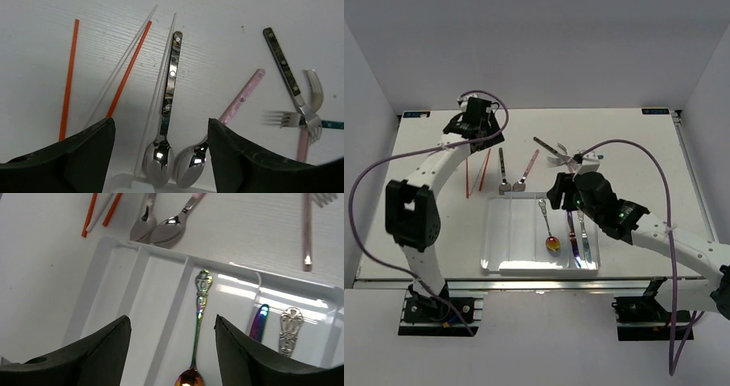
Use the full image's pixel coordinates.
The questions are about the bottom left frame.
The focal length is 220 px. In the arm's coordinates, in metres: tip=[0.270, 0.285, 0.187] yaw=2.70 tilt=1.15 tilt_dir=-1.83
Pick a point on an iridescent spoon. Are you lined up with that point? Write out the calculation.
Iridescent spoon: at (192, 382)
Where the gripper would land if lowered straight down: (222, 335)
Error right in the picture: about -0.036 m
Error up in the picture: about -0.060 m
Picture right, in the arm's axes = (cos(yaw), sin(yaw)) = (cos(2.70), sin(2.70)) = (-0.904, 0.427)
Picture up, in the arm's axes = (-sin(yaw), cos(yaw)) = (-0.427, -0.904)
Move = error right * picture right + error up * picture up = -0.036 * (-0.904, 0.427) + (-0.060) * (-0.427, -0.904) = (0.058, 0.039) m
Target = tip + move = (0.270, 0.285) + (0.058, 0.039) = (0.328, 0.324) m
Length of the move = sqrt(0.058^2 + 0.039^2) = 0.070 m
Lined up (within 0.02 m)? 0.070 >= 0.02, so no
